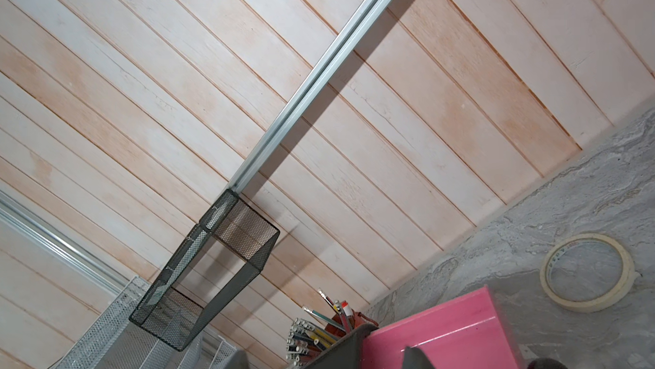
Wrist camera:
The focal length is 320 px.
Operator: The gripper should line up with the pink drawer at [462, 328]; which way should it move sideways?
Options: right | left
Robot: right
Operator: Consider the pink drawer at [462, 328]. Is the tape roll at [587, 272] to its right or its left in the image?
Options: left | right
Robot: right
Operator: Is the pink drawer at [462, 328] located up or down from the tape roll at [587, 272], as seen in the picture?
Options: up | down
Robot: down
